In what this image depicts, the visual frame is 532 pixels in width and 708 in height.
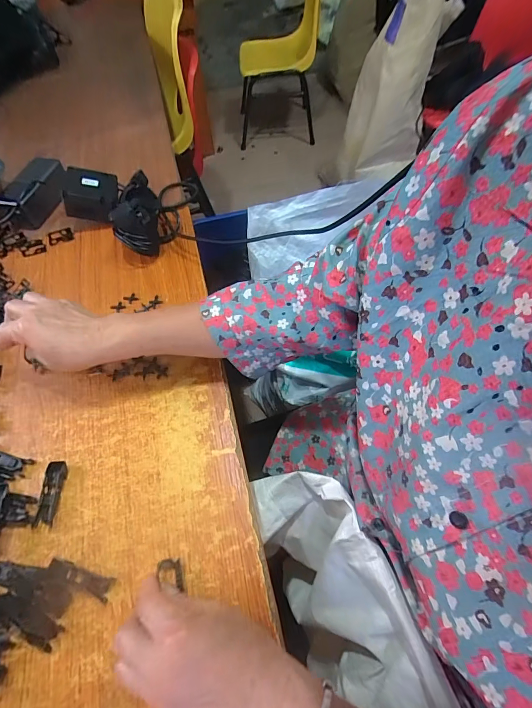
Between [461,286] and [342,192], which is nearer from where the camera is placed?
[461,286]

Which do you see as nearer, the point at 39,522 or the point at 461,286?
the point at 461,286

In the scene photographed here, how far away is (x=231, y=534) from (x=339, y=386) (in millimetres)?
430

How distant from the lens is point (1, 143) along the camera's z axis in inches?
32.95

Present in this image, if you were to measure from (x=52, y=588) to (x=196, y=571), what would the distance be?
0.442 ft

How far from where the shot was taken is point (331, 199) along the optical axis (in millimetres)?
648

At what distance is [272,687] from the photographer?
0.238 metres

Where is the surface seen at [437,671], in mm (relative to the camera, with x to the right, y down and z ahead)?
(150, 279, 305)

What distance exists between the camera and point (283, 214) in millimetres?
659

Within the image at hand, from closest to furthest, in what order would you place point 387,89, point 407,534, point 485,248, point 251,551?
point 485,248 < point 407,534 < point 251,551 < point 387,89

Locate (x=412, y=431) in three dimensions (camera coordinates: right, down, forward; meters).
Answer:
(0.112, 0.060, 0.273)

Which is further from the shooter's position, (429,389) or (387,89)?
(387,89)

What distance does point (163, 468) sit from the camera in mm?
387

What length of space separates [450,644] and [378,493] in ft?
0.394

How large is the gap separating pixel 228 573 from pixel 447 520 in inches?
8.02

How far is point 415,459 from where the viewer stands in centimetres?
26.9

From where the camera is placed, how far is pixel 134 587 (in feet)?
1.082

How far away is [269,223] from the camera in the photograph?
65.2 centimetres

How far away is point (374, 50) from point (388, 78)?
4.68 inches

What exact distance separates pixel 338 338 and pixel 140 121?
0.760 metres

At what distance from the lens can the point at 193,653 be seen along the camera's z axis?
23.8 centimetres

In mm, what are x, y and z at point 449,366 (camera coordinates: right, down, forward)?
(124, 9, 243)

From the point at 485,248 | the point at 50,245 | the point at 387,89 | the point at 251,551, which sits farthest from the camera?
the point at 387,89
